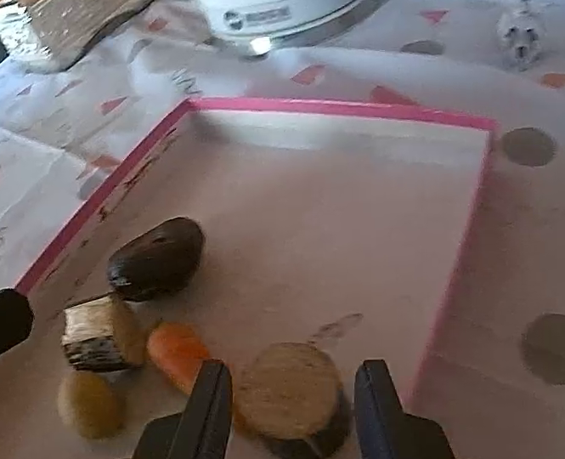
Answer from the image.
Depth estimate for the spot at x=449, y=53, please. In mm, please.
Roughly 330 mm.

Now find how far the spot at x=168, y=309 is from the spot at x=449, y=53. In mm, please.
About 247 mm.

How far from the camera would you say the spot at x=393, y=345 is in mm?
The spot at x=393, y=345 sits about 192 mm away.

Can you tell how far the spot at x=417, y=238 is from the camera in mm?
225 mm, roughly.

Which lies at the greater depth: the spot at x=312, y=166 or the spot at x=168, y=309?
The spot at x=312, y=166, I'd say.

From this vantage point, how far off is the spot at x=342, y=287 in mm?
It's roughly 218 mm from the lens.

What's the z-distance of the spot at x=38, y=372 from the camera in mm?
Approximately 226 mm.

